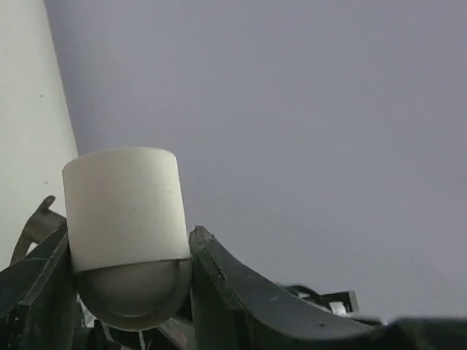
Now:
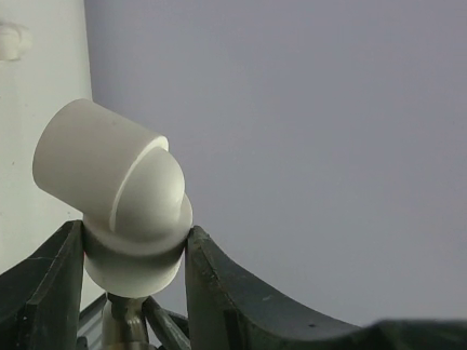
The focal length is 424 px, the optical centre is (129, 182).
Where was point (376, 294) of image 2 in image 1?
[357, 227]
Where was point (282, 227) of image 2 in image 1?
[261, 172]
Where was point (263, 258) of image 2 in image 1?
[244, 205]
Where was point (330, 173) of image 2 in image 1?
[304, 113]
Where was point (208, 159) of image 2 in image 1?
[180, 111]
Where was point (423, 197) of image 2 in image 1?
[397, 127]
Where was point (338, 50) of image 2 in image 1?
out of view
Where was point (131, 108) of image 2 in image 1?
[97, 67]
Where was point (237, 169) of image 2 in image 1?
[211, 118]
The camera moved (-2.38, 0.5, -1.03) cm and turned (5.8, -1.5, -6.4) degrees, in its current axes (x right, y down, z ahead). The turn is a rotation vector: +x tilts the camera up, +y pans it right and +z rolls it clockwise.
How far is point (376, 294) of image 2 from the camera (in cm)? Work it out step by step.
In image 1: (357, 227)
Lens distortion: small
Corrected for the turn = (357, 227) rotated by (-5.8, 1.5, 6.4) degrees = (367, 299)
Parallax in x = 367 - 376 = -9 px, too small to triangulate
Depth by eye ~ 74.1 cm
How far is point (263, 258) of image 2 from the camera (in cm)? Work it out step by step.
In image 1: (244, 205)
Lens distortion: small
Corrected for the turn = (244, 205) rotated by (-5.8, 1.5, 6.4) degrees = (252, 262)
Parallax in x = 252 - 263 = -11 px
Pixels from centre = 252 - 129 = 123 px
Depth = (focal length * move right - pixels from centre * move ahead) / parallax = (424 * (-2.38) - 123 * (-1.03)) / (-11) = (-1009.12 - (-126.69)) / (-11) = -882.43 / (-11) = 80.2 cm
